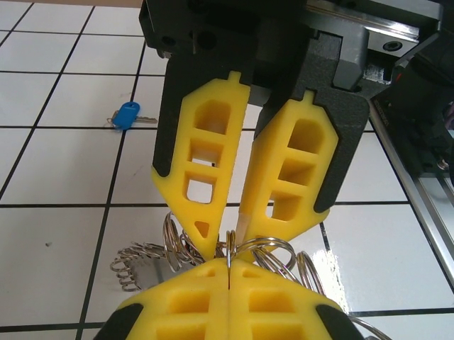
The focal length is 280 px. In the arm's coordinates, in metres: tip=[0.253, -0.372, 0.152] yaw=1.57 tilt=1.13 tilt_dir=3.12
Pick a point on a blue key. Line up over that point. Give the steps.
Blue key: at (125, 117)
Where the gripper would land: (217, 336)
Error right in the picture ≈ -0.113 m
Error up in the picture ≈ 0.216 m
Picture right, in the arm's axes = (cos(yaw), sin(yaw)) = (cos(1.57), sin(1.57)) = (0.001, 1.000)
Picture up, in the arm's axes = (-sin(yaw), cos(yaw)) = (-1.000, 0.001)
Move = error right × picture right + error up × picture up = -0.113 × (0.001, 1.000) + 0.216 × (-1.000, 0.001) = (-0.216, -0.113) m
Goal = tip + move = (0.253, -0.372) + (-0.216, -0.113) = (0.037, -0.485) m
Length of the move = √((-0.216)² + (-0.113)²) = 0.244 m
Already lined up (within 0.02 m)? 0.244 ≥ 0.02, so no
